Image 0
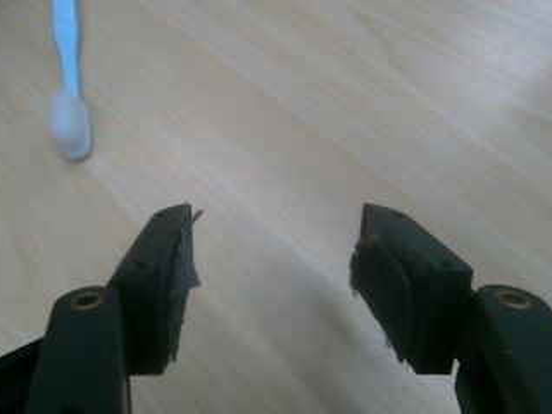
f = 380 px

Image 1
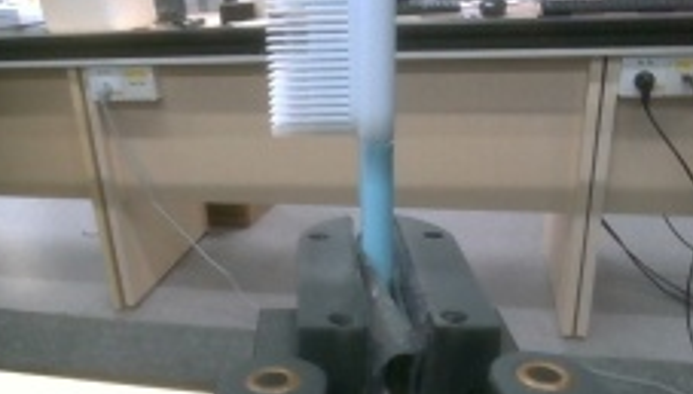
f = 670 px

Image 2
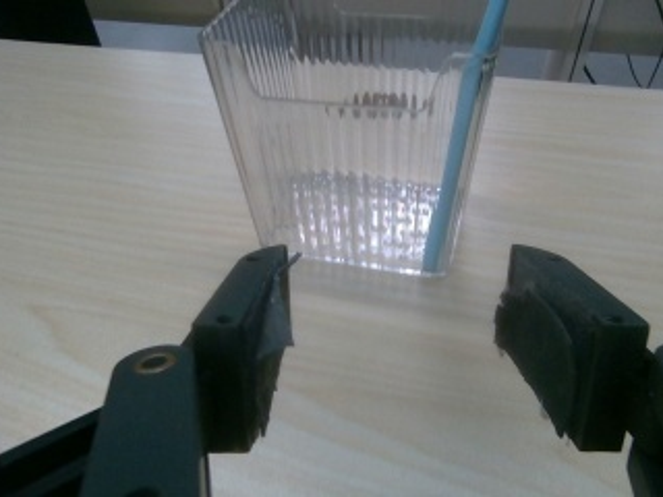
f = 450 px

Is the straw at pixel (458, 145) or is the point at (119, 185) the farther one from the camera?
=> point at (119, 185)
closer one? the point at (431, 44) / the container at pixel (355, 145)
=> container at pixel (355, 145)
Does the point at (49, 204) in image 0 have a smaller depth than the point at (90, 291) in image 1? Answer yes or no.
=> yes
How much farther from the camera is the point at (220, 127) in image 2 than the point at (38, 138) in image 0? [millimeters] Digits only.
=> 206
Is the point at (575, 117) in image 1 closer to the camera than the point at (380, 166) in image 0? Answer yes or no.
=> no
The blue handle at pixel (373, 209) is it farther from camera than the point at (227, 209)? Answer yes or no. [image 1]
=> no
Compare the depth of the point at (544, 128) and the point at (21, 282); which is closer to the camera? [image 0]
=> point at (21, 282)
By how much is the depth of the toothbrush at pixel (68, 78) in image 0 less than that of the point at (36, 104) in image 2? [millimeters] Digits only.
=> 258
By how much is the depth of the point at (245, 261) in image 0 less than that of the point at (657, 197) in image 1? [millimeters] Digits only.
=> 1315
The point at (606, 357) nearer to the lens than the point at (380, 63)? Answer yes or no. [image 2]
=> yes
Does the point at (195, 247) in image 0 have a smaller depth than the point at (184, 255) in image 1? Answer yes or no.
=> yes
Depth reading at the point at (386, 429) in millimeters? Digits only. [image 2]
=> 165
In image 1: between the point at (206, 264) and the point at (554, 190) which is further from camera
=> point at (206, 264)
